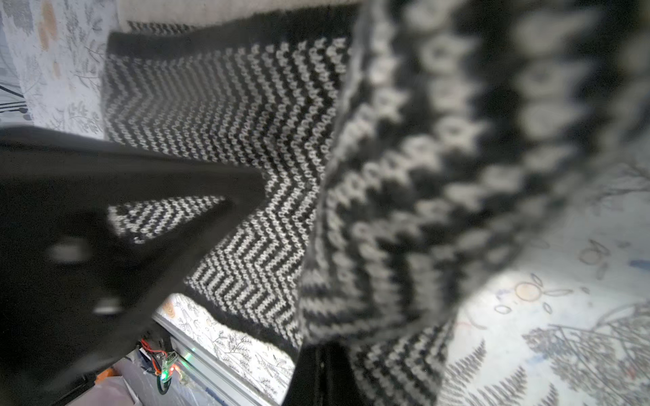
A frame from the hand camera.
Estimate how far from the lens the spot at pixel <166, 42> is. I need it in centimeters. The spot at pixel <166, 42> sits about 17.0 centimeters away.
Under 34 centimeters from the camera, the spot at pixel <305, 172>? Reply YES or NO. YES
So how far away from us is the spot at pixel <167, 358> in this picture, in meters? Roughly 0.335 meters from the viewpoint.
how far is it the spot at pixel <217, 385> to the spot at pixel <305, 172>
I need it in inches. 12.5 inches or so.
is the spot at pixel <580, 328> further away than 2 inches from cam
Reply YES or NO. YES
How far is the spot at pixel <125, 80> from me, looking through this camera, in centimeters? The depth is 20.8 centimeters.
